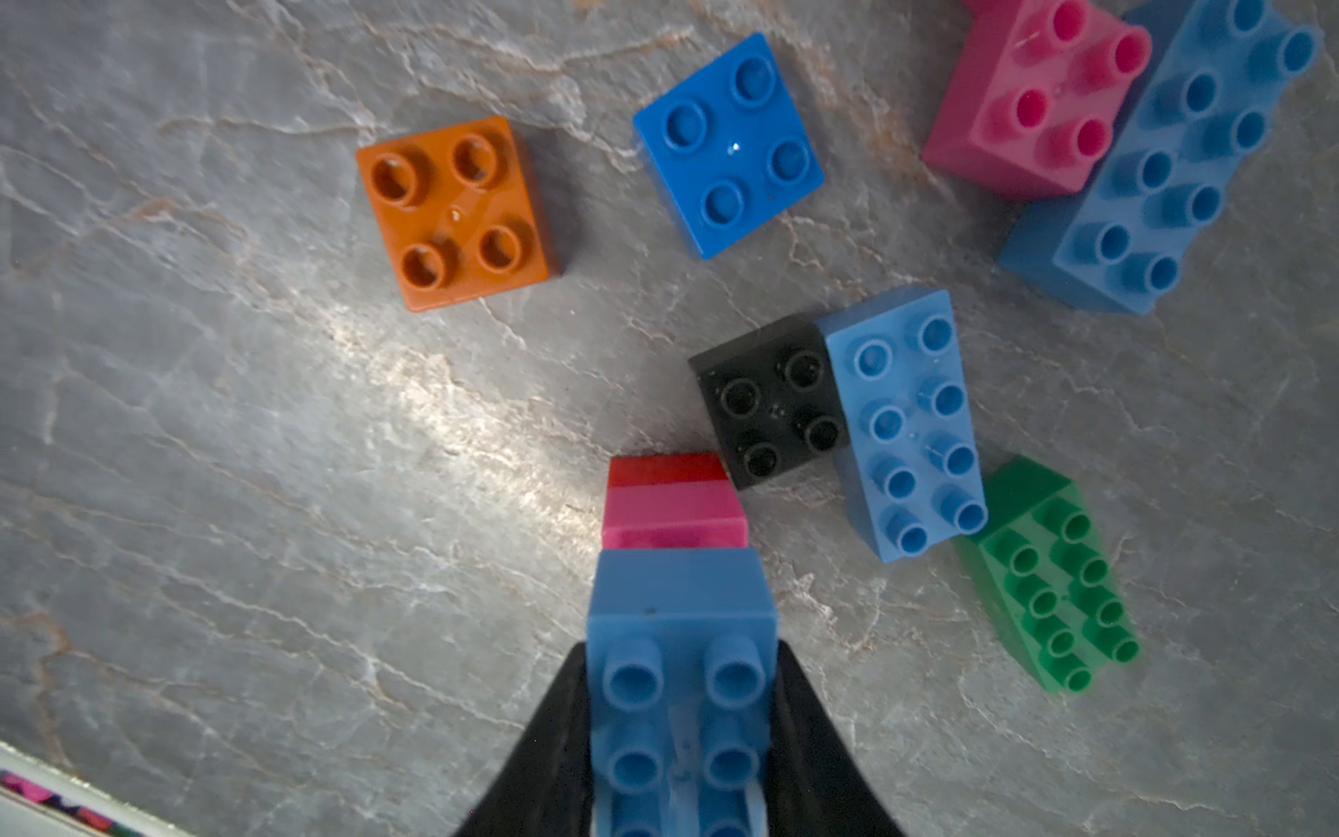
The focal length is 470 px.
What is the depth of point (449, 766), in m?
0.157
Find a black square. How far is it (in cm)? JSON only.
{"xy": [764, 379], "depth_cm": 11.4}
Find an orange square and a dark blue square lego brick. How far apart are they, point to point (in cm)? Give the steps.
Orange square: pixel (448, 181), depth ~ 9.6 cm
Dark blue square lego brick: pixel (727, 146), depth ~ 10.0 cm
Difference in the image plane ~ 5.8 cm
Depth difference = 10.0 - 9.6 = 0.4 cm
Straight-line distance = sqrt(difference in the image plane**2 + depth difference**2) = sqrt(5.8**2 + 0.4**2) = 5.8 cm
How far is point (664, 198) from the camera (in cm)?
11.0
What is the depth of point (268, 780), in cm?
15.2
